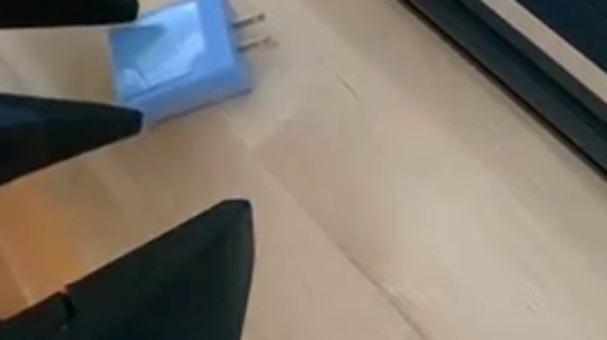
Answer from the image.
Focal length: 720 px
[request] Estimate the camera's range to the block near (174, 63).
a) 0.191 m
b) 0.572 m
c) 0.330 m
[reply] c)
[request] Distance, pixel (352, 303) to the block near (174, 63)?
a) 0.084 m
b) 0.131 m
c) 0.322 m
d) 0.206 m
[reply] b)
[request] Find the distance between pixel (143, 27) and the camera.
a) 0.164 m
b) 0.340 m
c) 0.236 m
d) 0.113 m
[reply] b)
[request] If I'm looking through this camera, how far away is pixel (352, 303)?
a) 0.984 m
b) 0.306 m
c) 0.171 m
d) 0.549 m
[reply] b)
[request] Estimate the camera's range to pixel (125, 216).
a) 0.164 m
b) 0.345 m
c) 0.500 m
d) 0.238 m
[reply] b)
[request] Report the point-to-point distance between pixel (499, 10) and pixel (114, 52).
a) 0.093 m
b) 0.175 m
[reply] b)
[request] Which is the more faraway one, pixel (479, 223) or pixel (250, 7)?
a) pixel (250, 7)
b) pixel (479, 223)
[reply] a)
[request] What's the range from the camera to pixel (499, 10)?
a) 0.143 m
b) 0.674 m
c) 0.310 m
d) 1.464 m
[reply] c)
